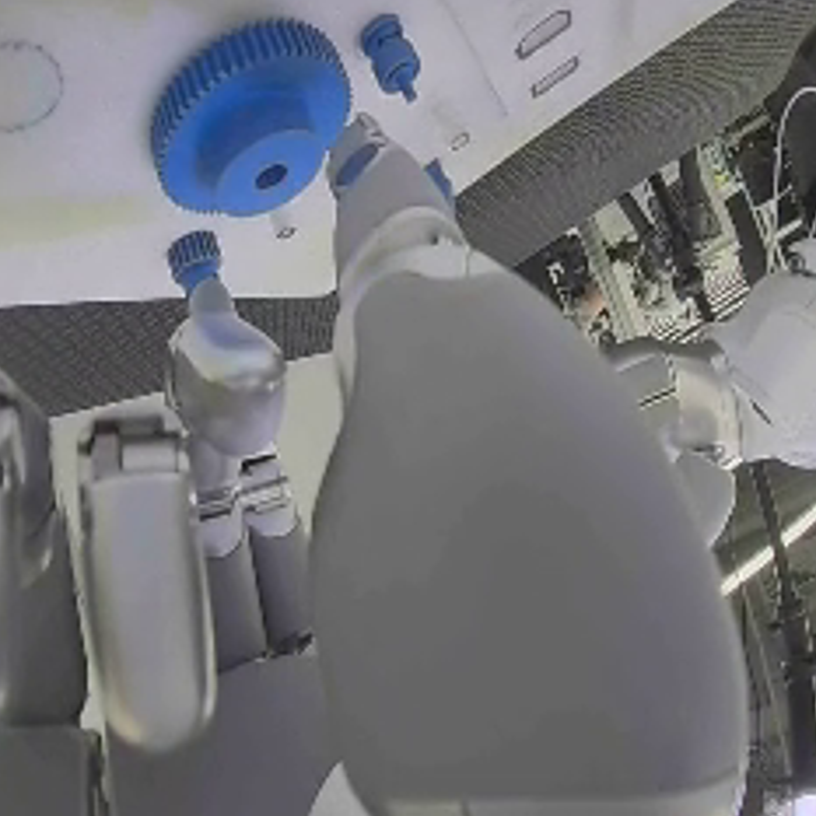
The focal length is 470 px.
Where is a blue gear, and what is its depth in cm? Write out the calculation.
Position in the image: (250, 117)
Endpoints: (173, 197), (326, 44)
Apparent size = √((326 - 173)² + (197 - 44)²) = 216 px
Actual size ≈ 5.7 cm
Depth = focal length · actual size / apparent size = 470 · 5.7 / 216 = 12.4 cm
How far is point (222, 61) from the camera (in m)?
0.11
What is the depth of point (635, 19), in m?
0.17
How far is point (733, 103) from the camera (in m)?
0.38
